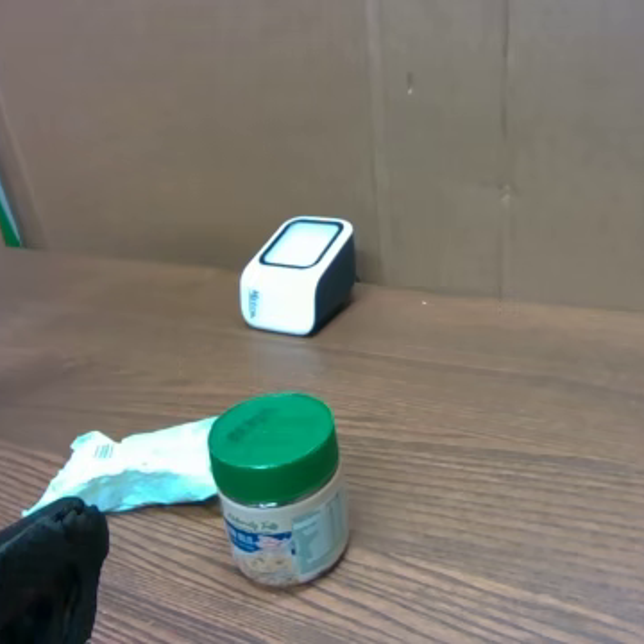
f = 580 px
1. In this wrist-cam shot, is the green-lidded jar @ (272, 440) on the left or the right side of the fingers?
Horizontally, the green-lidded jar @ (272, 440) is offset from the gripper to the left.
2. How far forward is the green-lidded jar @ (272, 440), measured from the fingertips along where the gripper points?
Along where the gripper points, the separation between its tips and the green-lidded jar @ (272, 440) is 16.8 centimetres.
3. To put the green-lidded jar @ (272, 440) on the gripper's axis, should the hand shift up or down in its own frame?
For pointing at the green-lidded jar @ (272, 440), the required vertical shift in gripper coordinates is down.
